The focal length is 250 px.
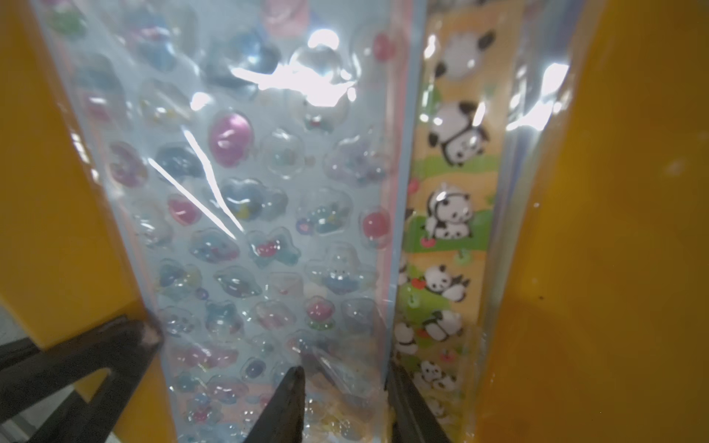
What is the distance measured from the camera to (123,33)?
0.197ft

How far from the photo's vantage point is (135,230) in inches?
3.41

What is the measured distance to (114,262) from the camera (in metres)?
0.093

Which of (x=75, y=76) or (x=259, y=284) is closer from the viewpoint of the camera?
(x=75, y=76)

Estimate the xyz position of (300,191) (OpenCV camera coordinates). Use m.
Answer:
(-0.013, -0.012, 0.076)

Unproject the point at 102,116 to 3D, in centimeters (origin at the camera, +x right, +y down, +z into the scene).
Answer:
(-6.7, -3.0, 6.9)

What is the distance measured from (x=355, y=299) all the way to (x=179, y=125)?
0.256 feet

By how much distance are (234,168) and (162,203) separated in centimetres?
2.8

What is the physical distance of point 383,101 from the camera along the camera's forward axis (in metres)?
0.064

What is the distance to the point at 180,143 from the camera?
2.76 inches

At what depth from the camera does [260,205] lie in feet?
0.256

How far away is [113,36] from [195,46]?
0.020 m

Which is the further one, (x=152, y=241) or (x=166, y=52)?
(x=152, y=241)

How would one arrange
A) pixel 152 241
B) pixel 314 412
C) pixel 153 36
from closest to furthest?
1. pixel 153 36
2. pixel 152 241
3. pixel 314 412

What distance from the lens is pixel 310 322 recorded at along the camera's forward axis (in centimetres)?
10.4

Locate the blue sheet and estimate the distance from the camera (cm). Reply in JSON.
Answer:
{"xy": [268, 215], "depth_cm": 8.0}

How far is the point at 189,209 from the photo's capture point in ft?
0.262

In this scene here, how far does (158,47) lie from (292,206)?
0.049 metres

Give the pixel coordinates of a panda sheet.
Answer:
(448, 215)
